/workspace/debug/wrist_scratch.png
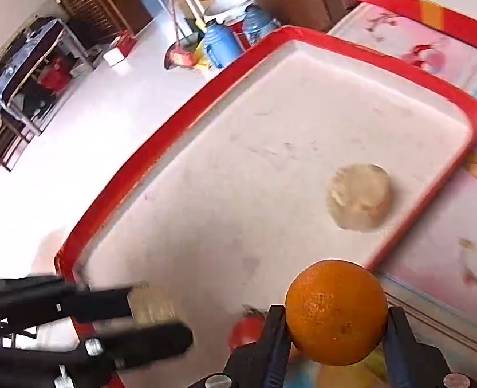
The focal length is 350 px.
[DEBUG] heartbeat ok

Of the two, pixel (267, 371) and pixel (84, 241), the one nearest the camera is pixel (267, 371).
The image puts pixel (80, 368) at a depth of 0.116 m.
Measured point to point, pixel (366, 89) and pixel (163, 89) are 2.082 m apart.
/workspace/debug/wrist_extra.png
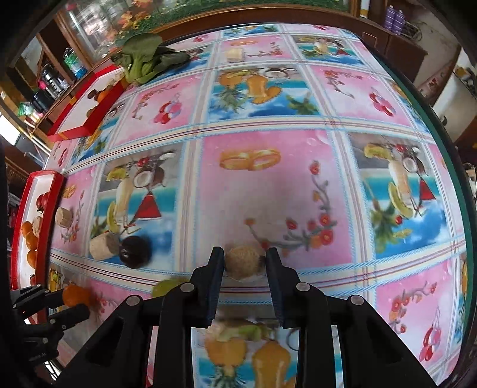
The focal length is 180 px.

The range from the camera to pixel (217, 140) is 0.172 m.
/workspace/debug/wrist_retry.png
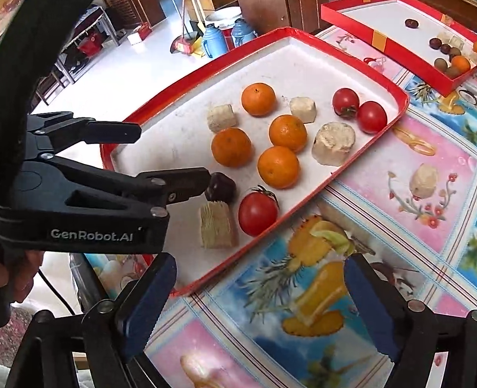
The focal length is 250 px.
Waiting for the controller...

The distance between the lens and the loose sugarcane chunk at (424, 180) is 0.167 m.
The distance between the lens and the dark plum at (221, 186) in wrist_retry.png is 0.204 m.
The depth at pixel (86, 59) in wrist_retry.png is 2.856 m.
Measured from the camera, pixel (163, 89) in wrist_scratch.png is 2.168 m away.
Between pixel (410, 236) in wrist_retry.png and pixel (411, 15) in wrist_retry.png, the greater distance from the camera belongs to pixel (411, 15) in wrist_retry.png.
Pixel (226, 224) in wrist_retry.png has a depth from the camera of 0.192 m.
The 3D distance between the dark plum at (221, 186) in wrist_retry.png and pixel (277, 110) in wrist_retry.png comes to 0.114 m.
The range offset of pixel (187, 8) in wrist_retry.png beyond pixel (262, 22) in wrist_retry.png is 0.369 m.
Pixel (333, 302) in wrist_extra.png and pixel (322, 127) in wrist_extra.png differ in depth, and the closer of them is pixel (333, 302) in wrist_extra.png.
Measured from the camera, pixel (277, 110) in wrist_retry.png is 0.256 m away.
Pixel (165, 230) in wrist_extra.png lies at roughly 0.148 m from the camera.
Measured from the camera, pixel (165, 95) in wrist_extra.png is 0.221 m away.
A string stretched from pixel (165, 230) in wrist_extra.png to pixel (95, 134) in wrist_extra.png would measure 0.258 m.
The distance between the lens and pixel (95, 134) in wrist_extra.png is 0.229 m.
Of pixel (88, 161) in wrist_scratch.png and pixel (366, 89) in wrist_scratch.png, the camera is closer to pixel (366, 89) in wrist_scratch.png.
